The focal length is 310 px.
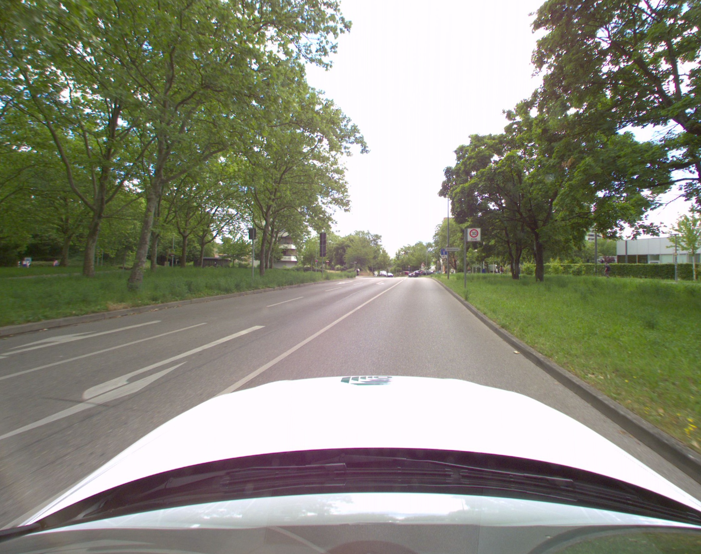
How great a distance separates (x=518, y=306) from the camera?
844 cm

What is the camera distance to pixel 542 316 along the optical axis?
7240 mm

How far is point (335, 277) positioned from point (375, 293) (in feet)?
46.1

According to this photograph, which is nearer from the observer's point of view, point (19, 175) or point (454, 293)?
point (454, 293)

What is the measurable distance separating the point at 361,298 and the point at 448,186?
1162 cm

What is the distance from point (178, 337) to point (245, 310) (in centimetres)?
356

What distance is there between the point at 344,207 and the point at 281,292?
1087 centimetres

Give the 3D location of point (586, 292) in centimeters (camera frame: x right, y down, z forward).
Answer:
(893, 58, 1165)

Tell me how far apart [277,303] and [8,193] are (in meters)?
29.8

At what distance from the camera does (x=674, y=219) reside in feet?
21.7

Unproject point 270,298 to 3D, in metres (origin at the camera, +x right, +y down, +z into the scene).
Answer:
(-3.28, 0.84, 13.20)

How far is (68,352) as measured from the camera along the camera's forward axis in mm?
5511

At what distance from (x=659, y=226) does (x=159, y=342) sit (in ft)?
35.5

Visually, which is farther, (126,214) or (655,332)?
(126,214)

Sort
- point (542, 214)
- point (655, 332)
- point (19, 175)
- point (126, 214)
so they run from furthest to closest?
point (126, 214)
point (19, 175)
point (542, 214)
point (655, 332)

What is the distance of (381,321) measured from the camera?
314 inches

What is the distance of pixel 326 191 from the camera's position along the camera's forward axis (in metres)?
24.0

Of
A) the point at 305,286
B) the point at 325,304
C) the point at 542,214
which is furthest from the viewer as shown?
the point at 542,214

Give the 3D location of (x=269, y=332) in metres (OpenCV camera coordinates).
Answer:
(-1.77, 1.17, 7.06)

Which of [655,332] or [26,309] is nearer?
[655,332]

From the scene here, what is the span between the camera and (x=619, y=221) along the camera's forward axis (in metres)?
14.8

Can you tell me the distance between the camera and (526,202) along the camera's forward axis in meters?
18.1

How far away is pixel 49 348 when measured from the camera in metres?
5.76
